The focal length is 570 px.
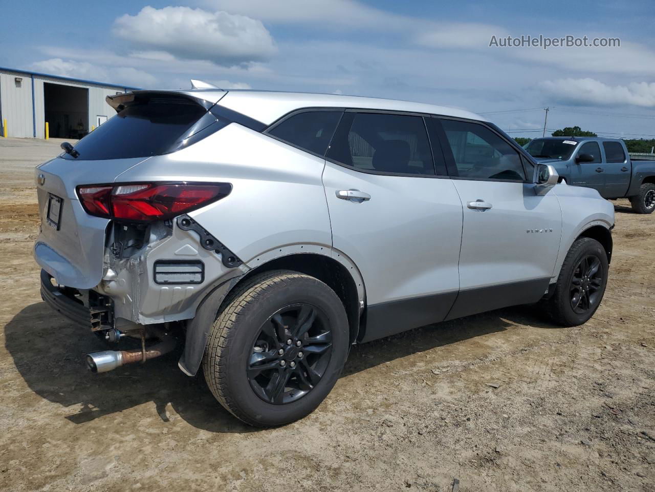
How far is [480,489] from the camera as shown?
8.93 feet

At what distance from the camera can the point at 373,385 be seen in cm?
379

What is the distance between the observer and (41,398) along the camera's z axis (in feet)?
11.2

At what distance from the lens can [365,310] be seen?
3.53m

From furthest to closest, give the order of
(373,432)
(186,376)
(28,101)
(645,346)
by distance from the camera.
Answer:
(28,101), (645,346), (186,376), (373,432)

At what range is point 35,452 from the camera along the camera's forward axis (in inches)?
112

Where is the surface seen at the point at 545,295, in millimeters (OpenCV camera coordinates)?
(1894, 433, 4922)

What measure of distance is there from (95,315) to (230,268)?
73 cm

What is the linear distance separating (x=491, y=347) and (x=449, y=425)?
4.87 feet

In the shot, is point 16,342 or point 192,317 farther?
point 16,342

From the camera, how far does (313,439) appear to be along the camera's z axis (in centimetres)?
310

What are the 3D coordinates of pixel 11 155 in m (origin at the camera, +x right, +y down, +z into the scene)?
(-13.36, -3.84, 23.97)

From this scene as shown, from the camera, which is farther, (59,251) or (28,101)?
(28,101)

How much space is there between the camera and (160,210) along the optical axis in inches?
105

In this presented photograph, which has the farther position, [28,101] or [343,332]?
[28,101]

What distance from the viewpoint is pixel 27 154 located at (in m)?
24.8

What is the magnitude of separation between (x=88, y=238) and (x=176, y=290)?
523mm

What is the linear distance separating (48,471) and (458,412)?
89.2 inches

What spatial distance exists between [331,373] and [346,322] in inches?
12.1

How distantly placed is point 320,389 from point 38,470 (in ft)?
4.85

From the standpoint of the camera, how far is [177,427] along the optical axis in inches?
125

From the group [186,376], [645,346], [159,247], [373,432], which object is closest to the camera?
[159,247]

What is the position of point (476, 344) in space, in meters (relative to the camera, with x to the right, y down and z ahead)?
(1.23, 0.81, 4.69)
